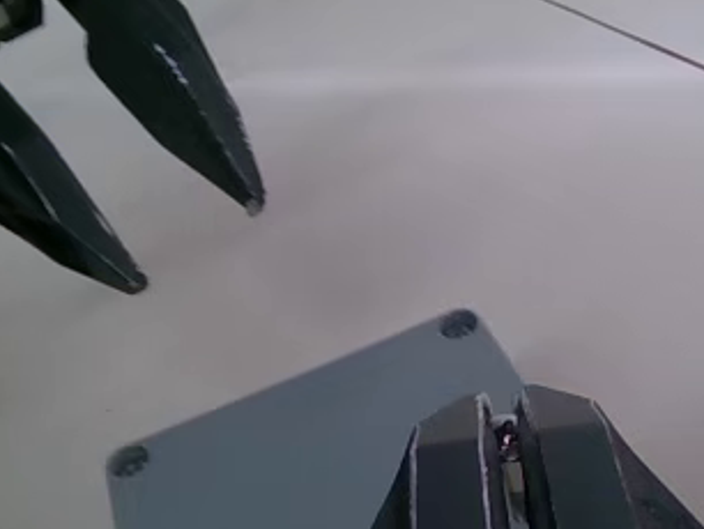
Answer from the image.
Prompt: what is distance of the point at (240, 470) to the camera
Measure in cm. Number only.
Response: 14.8

Prompt: Say the depth of the point at (65, 254). Measure in cm. Number only.
Response: 16.5

Prompt: The point at (477, 435): less than 10 centimeters from camera?
Response: yes

